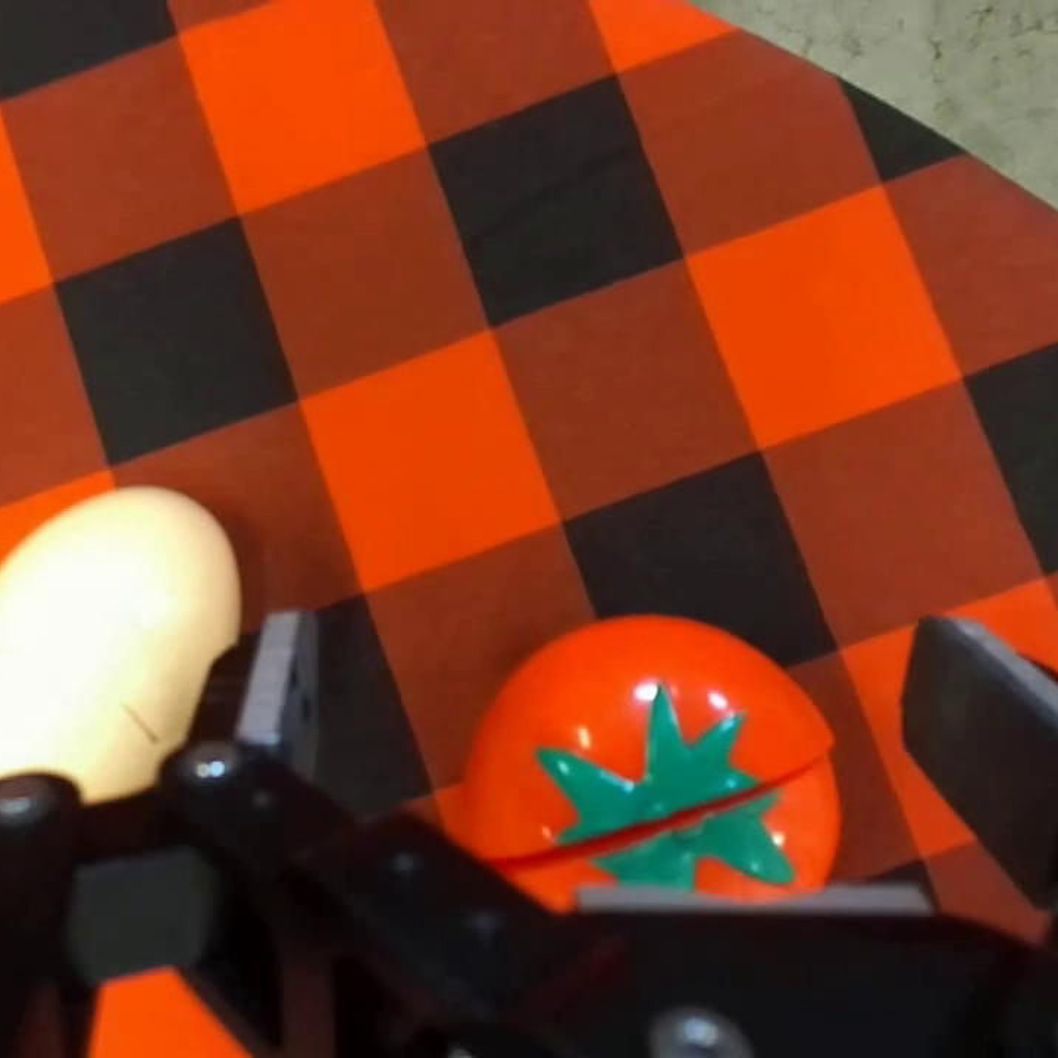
**Question:** To reach the egg near x=97, y=629 from the image centre, should the gripper move towards or away from the image's right edge?
**Answer:** away from

**Question:** Seen by the camera, which item is not farther right, the egg near x=97, y=629 or the tomato near x=653, y=744?
**Answer:** the egg

